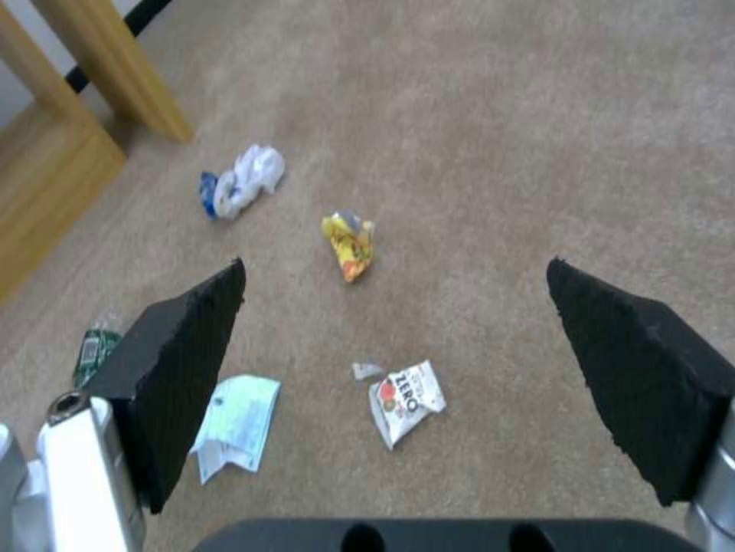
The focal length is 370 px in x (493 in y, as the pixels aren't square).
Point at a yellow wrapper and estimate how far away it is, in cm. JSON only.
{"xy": [351, 246], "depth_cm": 51.6}
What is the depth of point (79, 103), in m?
0.781
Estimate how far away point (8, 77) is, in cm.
100.0
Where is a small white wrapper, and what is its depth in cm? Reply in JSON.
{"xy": [405, 397], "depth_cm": 40.3}
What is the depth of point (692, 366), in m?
0.074
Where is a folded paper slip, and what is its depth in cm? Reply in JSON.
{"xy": [238, 425], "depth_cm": 44.8}
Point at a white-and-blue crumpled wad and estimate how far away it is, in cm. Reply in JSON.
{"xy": [241, 180], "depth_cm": 62.6}
